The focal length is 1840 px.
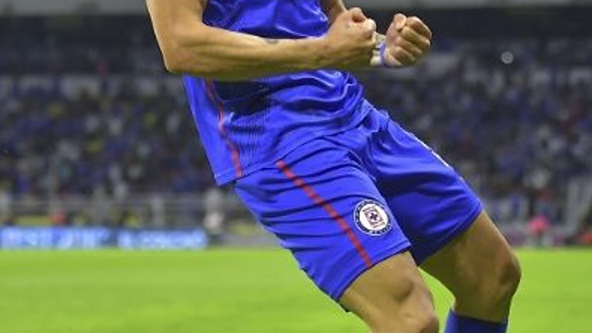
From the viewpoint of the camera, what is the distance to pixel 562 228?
5551 centimetres

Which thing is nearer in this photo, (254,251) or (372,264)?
(372,264)

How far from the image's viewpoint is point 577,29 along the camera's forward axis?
71.2 m

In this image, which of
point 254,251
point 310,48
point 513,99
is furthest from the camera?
point 513,99

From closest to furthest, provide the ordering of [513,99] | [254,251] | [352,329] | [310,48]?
[310,48] → [352,329] → [254,251] → [513,99]

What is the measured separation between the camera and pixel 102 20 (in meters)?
74.1

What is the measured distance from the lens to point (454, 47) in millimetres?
70754

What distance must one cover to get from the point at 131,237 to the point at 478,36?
69.7 feet

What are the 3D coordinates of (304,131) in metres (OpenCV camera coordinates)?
(0.03, -0.11, 5.51)

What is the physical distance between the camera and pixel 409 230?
5826mm

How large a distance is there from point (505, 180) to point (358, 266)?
53386 mm

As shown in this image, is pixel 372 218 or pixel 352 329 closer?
pixel 372 218

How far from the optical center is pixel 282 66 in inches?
209

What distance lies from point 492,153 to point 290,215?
5540cm

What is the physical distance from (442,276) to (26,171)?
57.3m

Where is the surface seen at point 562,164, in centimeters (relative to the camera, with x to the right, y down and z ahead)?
(859, -7, 5915)

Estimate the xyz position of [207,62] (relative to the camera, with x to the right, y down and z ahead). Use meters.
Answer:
(-0.25, -0.30, 5.31)

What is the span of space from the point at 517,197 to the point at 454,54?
47.1ft

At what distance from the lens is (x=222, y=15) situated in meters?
5.56

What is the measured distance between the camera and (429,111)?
208ft

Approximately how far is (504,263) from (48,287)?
22968 millimetres

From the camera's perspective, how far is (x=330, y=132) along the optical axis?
18.2 feet
